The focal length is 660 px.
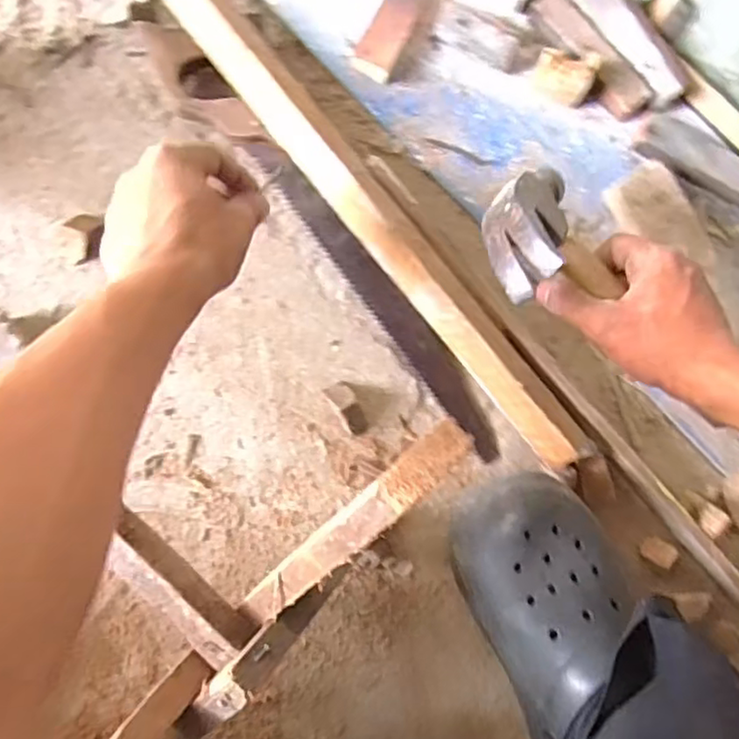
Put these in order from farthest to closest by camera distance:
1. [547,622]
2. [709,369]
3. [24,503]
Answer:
[547,622] > [709,369] > [24,503]

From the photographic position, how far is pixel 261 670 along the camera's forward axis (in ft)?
1.207

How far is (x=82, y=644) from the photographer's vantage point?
1.564ft

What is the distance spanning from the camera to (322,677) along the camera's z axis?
0.495m

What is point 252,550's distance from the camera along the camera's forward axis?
0.506 meters

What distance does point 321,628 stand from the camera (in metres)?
0.500

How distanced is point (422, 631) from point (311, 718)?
0.106 meters

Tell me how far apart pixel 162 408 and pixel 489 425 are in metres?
0.261

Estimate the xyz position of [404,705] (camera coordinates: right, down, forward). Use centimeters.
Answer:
(2.8, 26.5, 49.9)

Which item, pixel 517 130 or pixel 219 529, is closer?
pixel 219 529

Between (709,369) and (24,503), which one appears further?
(709,369)

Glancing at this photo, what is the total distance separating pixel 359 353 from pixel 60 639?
0.372 metres

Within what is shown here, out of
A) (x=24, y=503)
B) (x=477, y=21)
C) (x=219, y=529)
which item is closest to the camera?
(x=24, y=503)

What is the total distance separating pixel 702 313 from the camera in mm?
381

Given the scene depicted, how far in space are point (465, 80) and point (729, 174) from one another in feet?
0.793

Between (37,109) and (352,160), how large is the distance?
25.1 cm

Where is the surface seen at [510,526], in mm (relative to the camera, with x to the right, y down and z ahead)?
(98, 109, 445)

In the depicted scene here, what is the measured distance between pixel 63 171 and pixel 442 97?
31.2cm

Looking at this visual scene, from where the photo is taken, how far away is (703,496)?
541mm

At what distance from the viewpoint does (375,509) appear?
0.344 metres

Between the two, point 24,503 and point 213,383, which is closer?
point 24,503

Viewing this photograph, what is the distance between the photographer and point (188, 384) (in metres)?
0.522

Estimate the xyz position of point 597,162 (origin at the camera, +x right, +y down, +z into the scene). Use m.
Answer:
(0.200, -0.180, 0.576)
